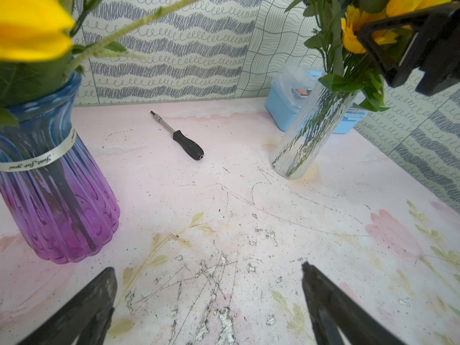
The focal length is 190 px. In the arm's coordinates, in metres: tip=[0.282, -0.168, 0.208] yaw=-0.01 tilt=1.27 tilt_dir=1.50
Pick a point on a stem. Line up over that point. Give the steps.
Stem: pixel (86, 53)
Going straight down, the gripper lands at: (181, 336)
Gap right in the image: about -0.091 m
Gap up in the image: about 0.106 m
Image right, in the arm's axes = (cos(yaw), sin(yaw)) = (cos(-0.01), sin(-0.01)) = (1.000, -0.010)
Image up, in the arm's axes = (-sin(yaw), cos(yaw)) = (0.010, 1.000)
Move = gap right * image right + gap up * image up = -0.091 * (1.000, -0.010) + 0.106 * (0.010, 1.000) = (-0.090, 0.107) m
Goal = tip + move = (0.282, -0.168) + (-0.090, 0.107) = (0.192, -0.061) m
Length of the move = sqrt((-0.090)^2 + 0.107^2) = 0.140 m
Already lined up (within 0.02 m)? 0.140 >= 0.02, so no
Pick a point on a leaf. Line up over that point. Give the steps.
Leaf: pixel (160, 259)
Going straight down, the gripper lands at: (181, 336)
Gap right in the image: about -0.038 m
Gap up in the image: about 0.081 m
Image right, in the arm's axes = (cos(yaw), sin(yaw)) = (cos(-0.01), sin(-0.01)) = (1.000, -0.010)
Image up, in the arm's axes = (-sin(yaw), cos(yaw)) = (0.010, 1.000)
Move = gap right * image right + gap up * image up = -0.038 * (1.000, -0.010) + 0.081 * (0.010, 1.000) = (-0.037, 0.081) m
Goal = tip + move = (0.282, -0.168) + (-0.037, 0.081) = (0.245, -0.087) m
Length of the move = sqrt((-0.037)^2 + 0.081^2) = 0.089 m
Already lined up (within 0.02 m)? 0.089 >= 0.02, so no
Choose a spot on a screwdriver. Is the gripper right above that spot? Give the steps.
Screwdriver: pixel (191, 147)
Going straight down, the gripper lands at: (181, 336)
Gap right in the image: about -0.010 m (as if seen from straight overhead; perspective puts the point's pixel right of the landing spot)
Gap up in the image: about 0.288 m
Image right, in the arm's axes = (cos(yaw), sin(yaw)) = (cos(-0.01), sin(-0.01)) = (1.000, -0.010)
Image up, in the arm's axes = (-sin(yaw), cos(yaw)) = (0.010, 1.000)
Move = gap right * image right + gap up * image up = -0.010 * (1.000, -0.010) + 0.288 * (0.010, 1.000) = (-0.007, 0.288) m
Goal = tip + move = (0.282, -0.168) + (-0.007, 0.288) = (0.275, 0.120) m
Length of the move = sqrt((-0.007)^2 + 0.288^2) = 0.288 m
Lined up (within 0.02 m)? 0.288 >= 0.02, so no
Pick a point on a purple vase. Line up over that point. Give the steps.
Purple vase: pixel (59, 198)
Going straight down, the gripper lands at: (181, 336)
Gap right in the image: about -0.133 m
Gap up in the image: about 0.081 m
Image right, in the arm's axes = (cos(yaw), sin(yaw)) = (cos(-0.01), sin(-0.01)) = (1.000, -0.010)
Image up, in the arm's axes = (-sin(yaw), cos(yaw)) = (0.010, 1.000)
Move = gap right * image right + gap up * image up = -0.133 * (1.000, -0.010) + 0.081 * (0.010, 1.000) = (-0.132, 0.082) m
Goal = tip + move = (0.282, -0.168) + (-0.132, 0.082) = (0.150, -0.086) m
Length of the move = sqrt((-0.132)^2 + 0.082^2) = 0.155 m
Already lined up (within 0.02 m)? 0.155 >= 0.02, so no
